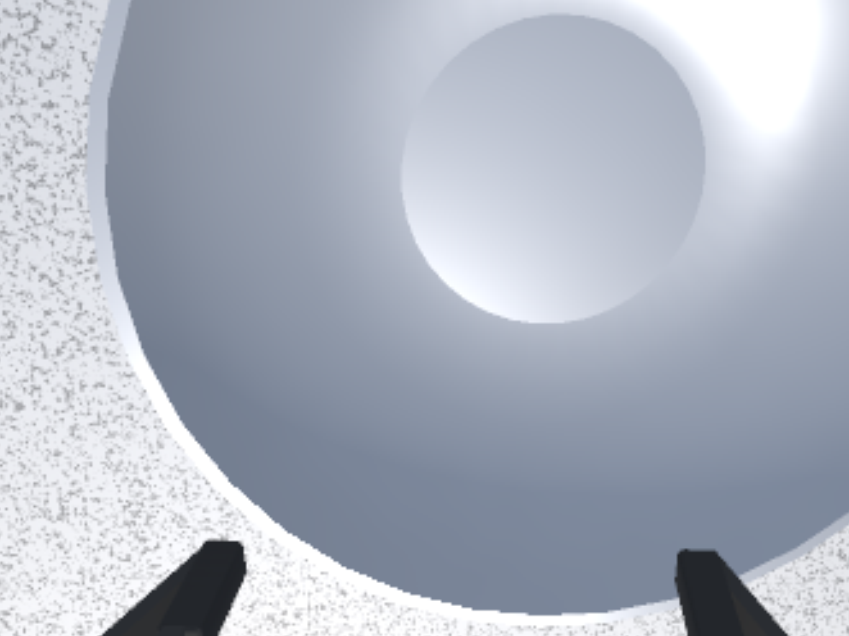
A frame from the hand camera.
Query: Along the approach vector, what's the offset from the TCP to the bowl @ (578, 152)? Roughly is fine. Tell me briefly.
Result: Along the gripper's pointing direction, the bowl @ (578, 152) lies ahead of the fingertips by 4 in.
Query: Would a 0.74 in advance of the TCP along its approach vector fall short of pixel (96, 129)?
Result: yep
Query: Quick one: lateral offset from the jaws to the bowl @ (578, 152)? Roughly is fine. Tell me briefly.
Result: Laterally, the bowl @ (578, 152) lies away from the gripper tips by 1 in right.
Query: Is the pointing axis of your fingers within 1.7 in of pixel (96, 129)?
Result: nope
Query: From the end effector's own viewpoint, up or down to point at the bowl @ (578, 152)? Tell me briefly.
Result: In this camera frame, the fingers aim at the bowl @ (578, 152) once they move up.
